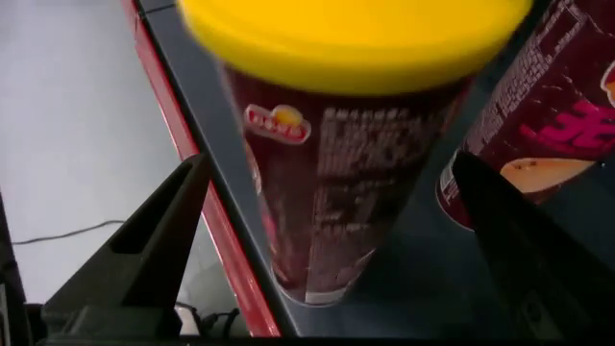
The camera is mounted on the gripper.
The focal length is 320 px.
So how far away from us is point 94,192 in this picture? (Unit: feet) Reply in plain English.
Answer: 4.1 feet from the camera.
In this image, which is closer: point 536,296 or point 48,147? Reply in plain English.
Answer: Point 536,296 is closer to the camera.
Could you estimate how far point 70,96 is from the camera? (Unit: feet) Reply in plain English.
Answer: 4.9 feet.
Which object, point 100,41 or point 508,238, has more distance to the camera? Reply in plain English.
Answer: Point 100,41 is further away.
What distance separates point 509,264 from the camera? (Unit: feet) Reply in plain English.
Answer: Estimated at 0.3 feet.
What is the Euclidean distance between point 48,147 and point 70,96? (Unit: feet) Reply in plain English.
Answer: I'd say 1.0 feet.
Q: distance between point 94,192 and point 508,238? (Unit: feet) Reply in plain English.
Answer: They're about 4.9 feet apart.
